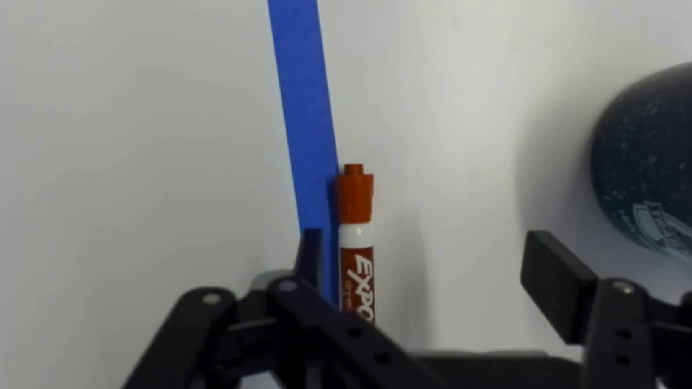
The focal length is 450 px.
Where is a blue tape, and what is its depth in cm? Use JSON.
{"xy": [307, 158], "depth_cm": 22.3}
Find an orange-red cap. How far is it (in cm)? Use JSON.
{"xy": [354, 183], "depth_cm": 21.5}
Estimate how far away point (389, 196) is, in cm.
22.7
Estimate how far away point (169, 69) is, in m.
0.217
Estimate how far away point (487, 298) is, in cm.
23.3
